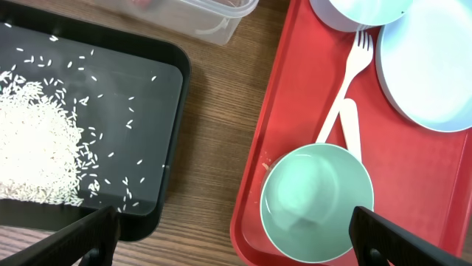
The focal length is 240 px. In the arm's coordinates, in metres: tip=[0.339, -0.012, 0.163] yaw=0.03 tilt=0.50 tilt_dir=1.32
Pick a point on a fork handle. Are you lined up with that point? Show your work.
Fork handle: at (335, 109)
Spot straight below the gripper: (211, 166)
Offset right in the picture ≈ 0.143 m
Offset up in the picture ≈ 0.067 m
Picture right, in the arm's axes = (cos(yaw), sin(yaw)) = (cos(0.03), sin(0.03)) = (1.000, 0.030)
Picture up, in the arm's axes = (-sin(yaw), cos(yaw)) = (-0.030, 1.000)
Move = offset right × picture right + offset up × picture up = 0.143 × (1.000, 0.030) + 0.067 × (-0.030, 1.000) = (0.141, 0.071) m
New position = tip + move = (0.339, -0.012) + (0.141, 0.071) = (0.480, 0.059) m
Distance to move = √(0.141² + 0.071²) = 0.158 m
Lined up (within 0.02 m)? 0.158 ≥ 0.02, so no
